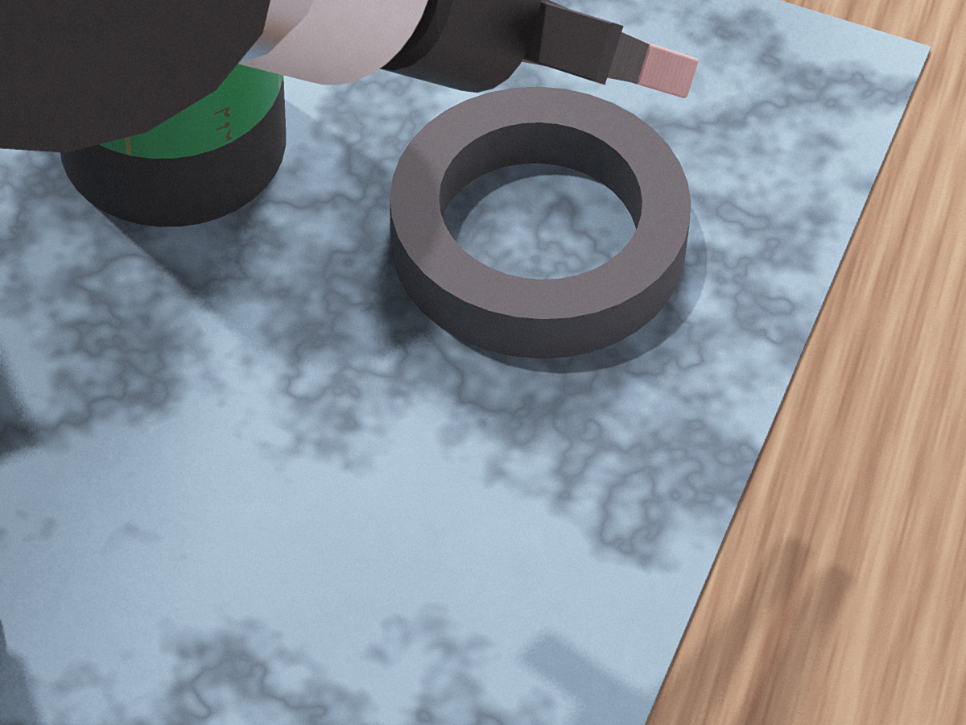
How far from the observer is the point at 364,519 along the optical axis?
3.303 feet

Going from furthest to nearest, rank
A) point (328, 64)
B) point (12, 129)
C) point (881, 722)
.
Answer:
1. point (881, 722)
2. point (328, 64)
3. point (12, 129)

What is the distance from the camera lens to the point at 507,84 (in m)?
1.131

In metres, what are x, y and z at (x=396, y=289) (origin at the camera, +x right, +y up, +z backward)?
(-0.032, 0.027, -1.068)

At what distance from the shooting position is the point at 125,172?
3.480 feet

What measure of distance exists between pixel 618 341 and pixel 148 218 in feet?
0.605

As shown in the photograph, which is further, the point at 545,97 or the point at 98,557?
the point at 545,97

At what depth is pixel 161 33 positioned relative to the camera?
646 mm

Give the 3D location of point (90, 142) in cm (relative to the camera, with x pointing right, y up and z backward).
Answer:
(-9.2, 5.1, -66.7)

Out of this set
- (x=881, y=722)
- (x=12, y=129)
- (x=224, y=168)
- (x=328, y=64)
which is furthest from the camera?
(x=224, y=168)

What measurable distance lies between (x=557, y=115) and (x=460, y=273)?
0.281 feet

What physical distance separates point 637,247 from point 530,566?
0.133 meters

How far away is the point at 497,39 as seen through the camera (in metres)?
0.758

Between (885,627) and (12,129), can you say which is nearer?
(12,129)

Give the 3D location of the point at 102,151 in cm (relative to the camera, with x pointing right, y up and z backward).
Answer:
(-14.1, 7.8, -105.6)

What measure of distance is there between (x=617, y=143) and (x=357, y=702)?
0.249m

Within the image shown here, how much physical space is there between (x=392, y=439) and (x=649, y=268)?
0.374 feet

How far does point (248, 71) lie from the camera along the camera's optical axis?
1.035 metres

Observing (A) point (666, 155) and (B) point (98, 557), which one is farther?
(A) point (666, 155)

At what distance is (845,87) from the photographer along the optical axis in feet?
3.722

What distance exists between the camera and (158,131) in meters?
1.039

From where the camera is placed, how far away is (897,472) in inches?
40.47

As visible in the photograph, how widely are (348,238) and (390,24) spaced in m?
0.355
